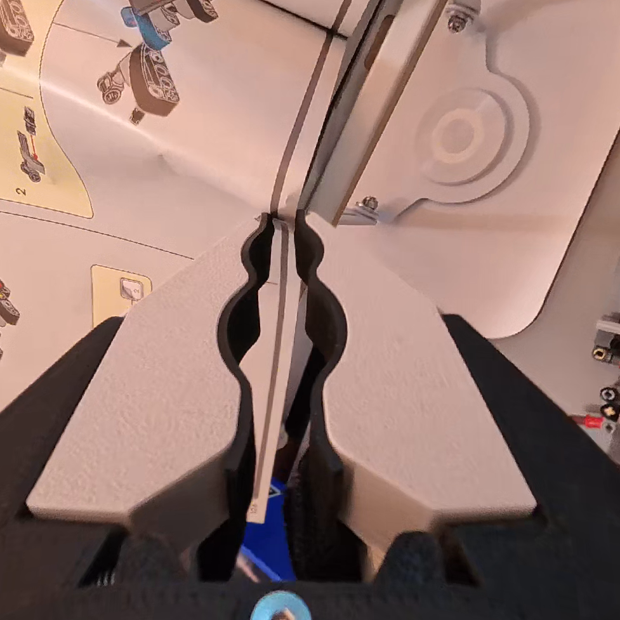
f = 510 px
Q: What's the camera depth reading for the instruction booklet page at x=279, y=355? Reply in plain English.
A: It's about 19.6 centimeters away.
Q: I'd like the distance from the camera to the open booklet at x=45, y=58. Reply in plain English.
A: It's about 14.5 centimeters away.
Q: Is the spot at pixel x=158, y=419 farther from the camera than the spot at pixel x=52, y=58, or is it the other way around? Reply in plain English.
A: Looks like the spot at pixel x=52, y=58.
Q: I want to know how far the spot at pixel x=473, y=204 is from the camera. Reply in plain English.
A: About 32.8 centimeters from the camera.
